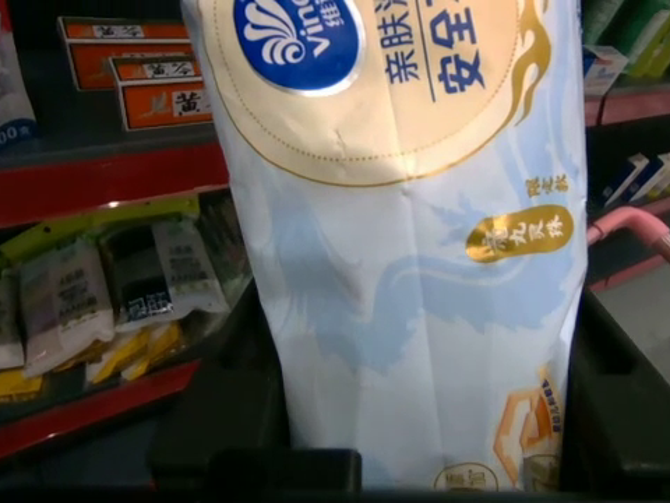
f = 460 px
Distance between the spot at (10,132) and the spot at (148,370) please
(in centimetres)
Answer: That's roughly 42.0 cm.
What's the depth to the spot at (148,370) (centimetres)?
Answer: I'd estimate 66.5 cm.
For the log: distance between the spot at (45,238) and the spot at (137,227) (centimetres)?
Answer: Looks like 12.8 cm.
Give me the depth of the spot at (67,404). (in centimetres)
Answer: The depth is 63.7 cm.
